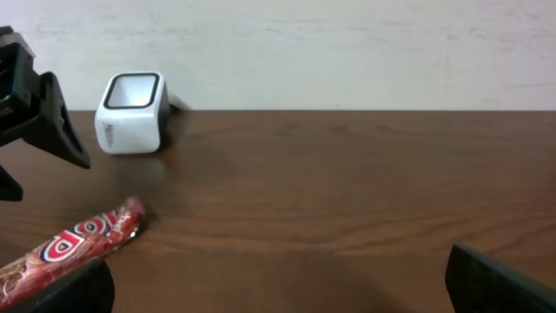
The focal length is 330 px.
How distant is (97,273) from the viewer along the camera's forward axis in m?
0.09

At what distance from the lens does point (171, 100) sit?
1.974ft

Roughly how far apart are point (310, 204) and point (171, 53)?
1.196ft

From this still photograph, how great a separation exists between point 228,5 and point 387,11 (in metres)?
0.25

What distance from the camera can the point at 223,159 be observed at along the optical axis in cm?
46.1

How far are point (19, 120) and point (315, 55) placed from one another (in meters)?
0.45

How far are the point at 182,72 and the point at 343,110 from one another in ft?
0.96

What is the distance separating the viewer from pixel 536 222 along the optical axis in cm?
34.8

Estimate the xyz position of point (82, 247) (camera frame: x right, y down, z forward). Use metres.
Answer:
(-0.177, 0.082, 0.293)

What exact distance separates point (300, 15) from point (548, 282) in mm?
455

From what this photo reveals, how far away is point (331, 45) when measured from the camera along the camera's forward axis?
0.55m

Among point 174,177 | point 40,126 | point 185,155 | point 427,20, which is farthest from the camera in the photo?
point 427,20

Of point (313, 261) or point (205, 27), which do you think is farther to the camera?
point (205, 27)

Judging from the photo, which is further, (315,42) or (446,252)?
(315,42)

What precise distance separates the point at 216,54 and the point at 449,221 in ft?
1.40

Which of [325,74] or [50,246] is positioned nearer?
[50,246]

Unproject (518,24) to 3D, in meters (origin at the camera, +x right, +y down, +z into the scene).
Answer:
(0.381, -0.210, 0.531)

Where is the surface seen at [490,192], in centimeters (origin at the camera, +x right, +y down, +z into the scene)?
(25.1, 4.3, 39.4)

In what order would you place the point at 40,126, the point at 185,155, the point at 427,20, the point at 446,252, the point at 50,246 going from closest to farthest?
the point at 40,126, the point at 50,246, the point at 446,252, the point at 185,155, the point at 427,20

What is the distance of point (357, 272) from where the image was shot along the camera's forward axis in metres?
0.29

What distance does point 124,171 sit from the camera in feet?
1.43

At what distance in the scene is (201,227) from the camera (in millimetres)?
344

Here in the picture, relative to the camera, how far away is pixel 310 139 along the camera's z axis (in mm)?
511
